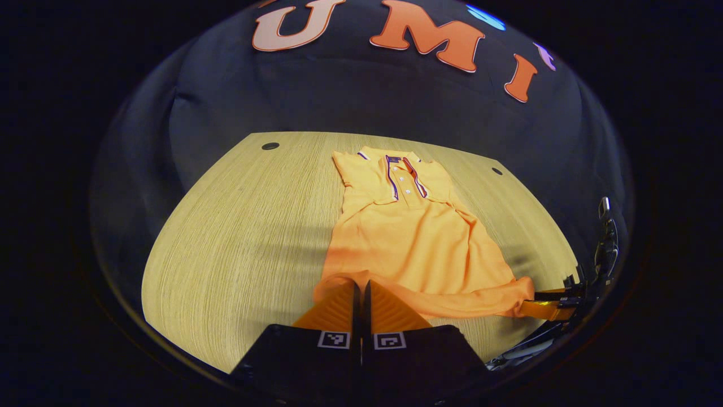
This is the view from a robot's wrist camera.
Query: Which is nearer to the camera, would you say: the spot at pixel (382, 254) or the collar at (396, 163)?
Result: The spot at pixel (382, 254)
Query: Is the gap between the camera and the black cloth wall at (350, 91) smaller than 70 centimeters? True or false?
Result: True
Query: please estimate depth for the spot at pixel (275, 262)
Roughly is fine.
Result: 22 centimeters
Query: Work out how far the spot at pixel (436, 239) is from the camera's viewpoint. Roughly is fine.
Result: 28 centimeters
Query: What's the distance from my viewpoint to the spot at pixel (418, 261)? Roughly is fine.
Result: 25 centimeters
Query: Which of the spot at pixel (291, 156) and the spot at pixel (439, 202) is at the greater distance from the camera?
Result: The spot at pixel (291, 156)
